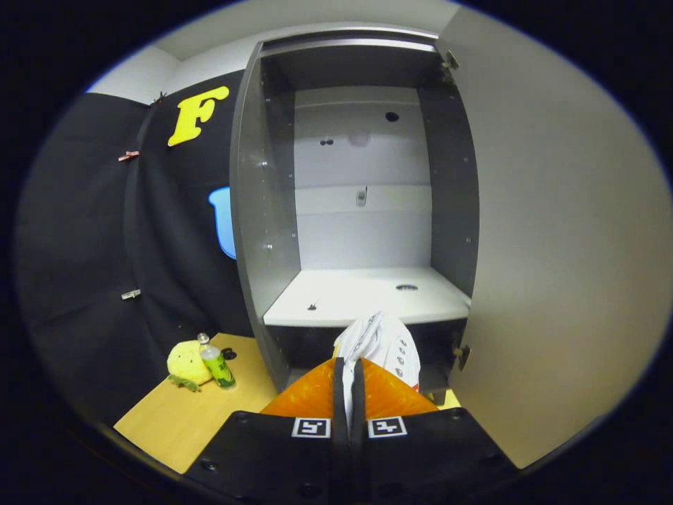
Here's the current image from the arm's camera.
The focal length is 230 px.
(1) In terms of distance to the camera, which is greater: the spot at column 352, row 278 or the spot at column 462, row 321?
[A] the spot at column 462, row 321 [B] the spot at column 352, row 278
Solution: [B]
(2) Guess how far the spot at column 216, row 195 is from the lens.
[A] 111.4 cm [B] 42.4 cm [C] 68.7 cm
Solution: [C]
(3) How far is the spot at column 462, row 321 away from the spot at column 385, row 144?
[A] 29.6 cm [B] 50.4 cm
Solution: [B]
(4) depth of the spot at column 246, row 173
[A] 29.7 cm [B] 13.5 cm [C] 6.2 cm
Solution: [A]
